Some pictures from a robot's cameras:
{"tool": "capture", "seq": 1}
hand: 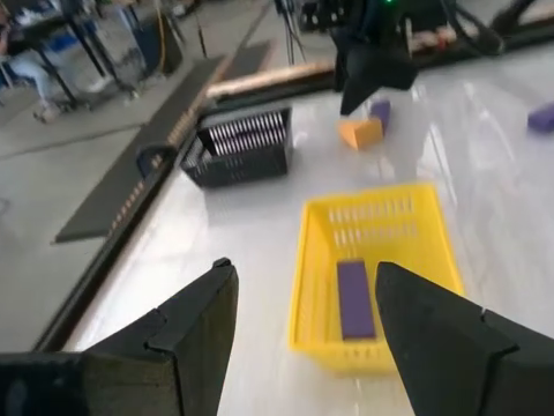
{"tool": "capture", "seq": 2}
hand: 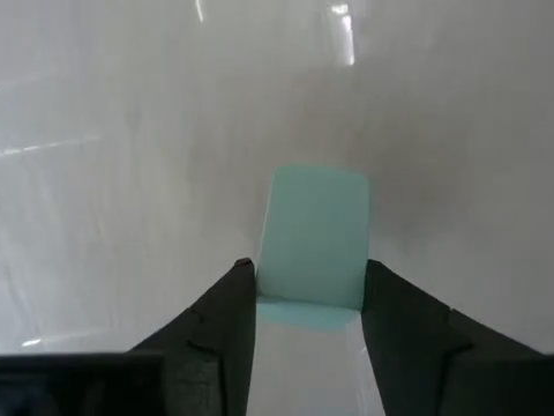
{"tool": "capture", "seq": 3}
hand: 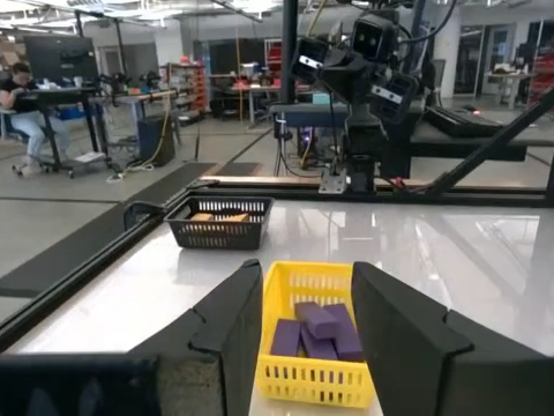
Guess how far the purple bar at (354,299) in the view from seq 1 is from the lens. It's about 0.304 meters away.
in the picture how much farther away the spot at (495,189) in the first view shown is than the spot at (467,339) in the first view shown My estimate is 0.335 meters.
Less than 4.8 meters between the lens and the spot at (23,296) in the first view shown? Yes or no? Yes.
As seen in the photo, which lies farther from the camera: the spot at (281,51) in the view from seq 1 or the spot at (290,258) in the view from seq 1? The spot at (281,51) in the view from seq 1 is further.
